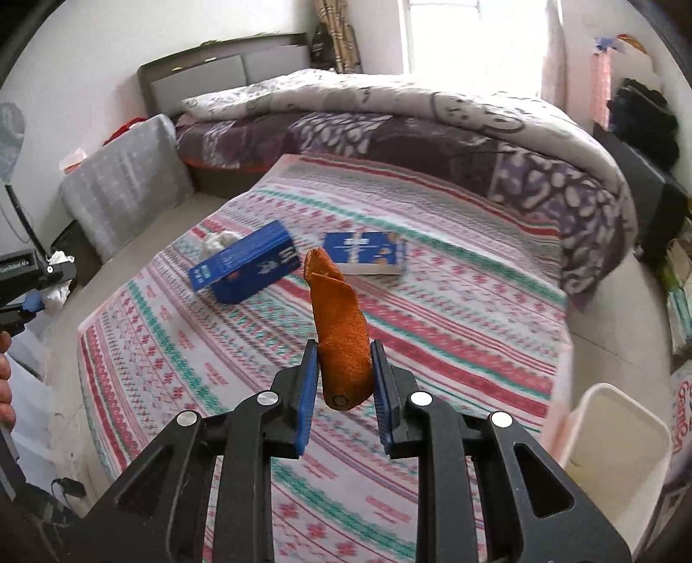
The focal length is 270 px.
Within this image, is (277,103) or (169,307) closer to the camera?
(169,307)

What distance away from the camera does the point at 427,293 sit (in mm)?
291

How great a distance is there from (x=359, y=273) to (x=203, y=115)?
131.4 cm

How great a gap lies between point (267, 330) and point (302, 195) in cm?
27.1

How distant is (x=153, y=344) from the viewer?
27.7cm

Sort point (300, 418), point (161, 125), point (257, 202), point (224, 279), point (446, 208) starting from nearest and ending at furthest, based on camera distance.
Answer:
point (300, 418), point (224, 279), point (446, 208), point (257, 202), point (161, 125)

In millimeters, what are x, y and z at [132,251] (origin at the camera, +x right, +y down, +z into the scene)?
(-1013, -148, 962)

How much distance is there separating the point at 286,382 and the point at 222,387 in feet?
0.65

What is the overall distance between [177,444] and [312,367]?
5.9 cm

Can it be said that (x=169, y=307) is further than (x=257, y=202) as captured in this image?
No

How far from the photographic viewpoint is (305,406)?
7.6 cm

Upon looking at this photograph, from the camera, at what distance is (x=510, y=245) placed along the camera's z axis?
13.09 inches

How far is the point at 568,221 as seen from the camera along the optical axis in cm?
32.4

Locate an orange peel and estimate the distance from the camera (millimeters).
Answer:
[340,329], 115 millimeters

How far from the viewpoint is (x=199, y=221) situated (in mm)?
1032

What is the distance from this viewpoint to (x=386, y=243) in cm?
32.2

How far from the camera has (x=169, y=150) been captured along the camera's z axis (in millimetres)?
1009

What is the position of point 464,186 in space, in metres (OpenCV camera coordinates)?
(0.216, -0.176, 0.432)
